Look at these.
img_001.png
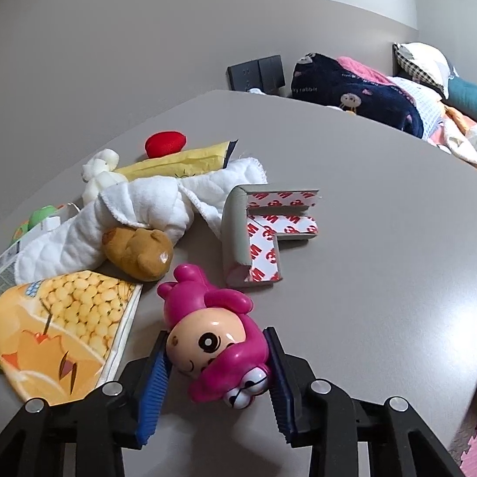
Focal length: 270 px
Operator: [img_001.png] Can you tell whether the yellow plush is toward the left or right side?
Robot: Left.
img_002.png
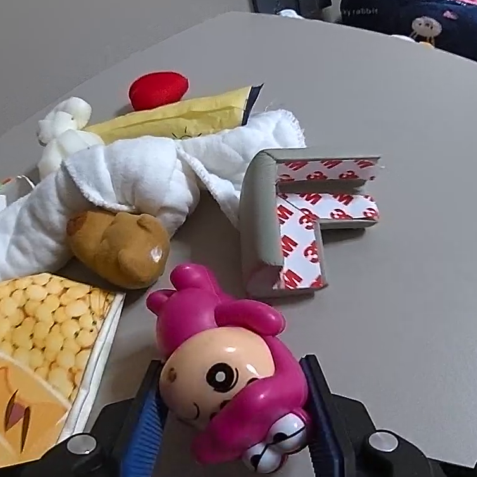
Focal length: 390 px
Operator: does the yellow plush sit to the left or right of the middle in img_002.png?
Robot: Left.
